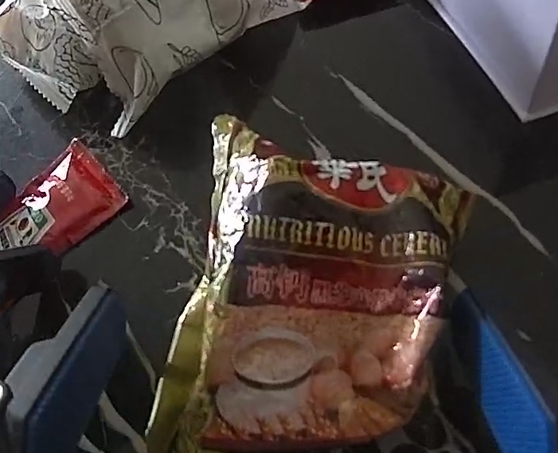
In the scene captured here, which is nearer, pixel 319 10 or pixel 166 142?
pixel 166 142

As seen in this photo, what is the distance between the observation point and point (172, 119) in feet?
0.616

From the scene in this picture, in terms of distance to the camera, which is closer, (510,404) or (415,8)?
(510,404)

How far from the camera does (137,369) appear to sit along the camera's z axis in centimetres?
14.3

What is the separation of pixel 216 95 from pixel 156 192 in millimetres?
48

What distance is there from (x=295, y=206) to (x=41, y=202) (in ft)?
0.359

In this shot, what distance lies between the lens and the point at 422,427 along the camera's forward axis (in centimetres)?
12.4

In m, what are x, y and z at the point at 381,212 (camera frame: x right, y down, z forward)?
(0.023, -0.003, 0.110)

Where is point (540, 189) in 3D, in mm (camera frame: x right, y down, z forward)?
(90, -10, 151)

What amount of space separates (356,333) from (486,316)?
0.096ft

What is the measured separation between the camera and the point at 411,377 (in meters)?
0.102

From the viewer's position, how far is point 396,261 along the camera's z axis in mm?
108

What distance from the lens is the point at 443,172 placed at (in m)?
0.160

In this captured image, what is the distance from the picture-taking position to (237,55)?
0.655ft

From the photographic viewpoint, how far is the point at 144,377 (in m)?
0.141

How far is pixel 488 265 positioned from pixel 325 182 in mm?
67

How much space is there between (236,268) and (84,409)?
46mm

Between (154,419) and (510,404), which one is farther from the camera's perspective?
(154,419)

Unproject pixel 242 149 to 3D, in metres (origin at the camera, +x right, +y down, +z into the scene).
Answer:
(-0.009, -0.019, 0.121)

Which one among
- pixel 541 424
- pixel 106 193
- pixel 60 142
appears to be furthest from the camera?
pixel 60 142

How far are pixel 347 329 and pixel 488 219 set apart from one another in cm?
7.3

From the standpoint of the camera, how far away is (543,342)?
0.128 metres

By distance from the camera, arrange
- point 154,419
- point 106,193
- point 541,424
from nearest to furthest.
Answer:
point 541,424 < point 154,419 < point 106,193
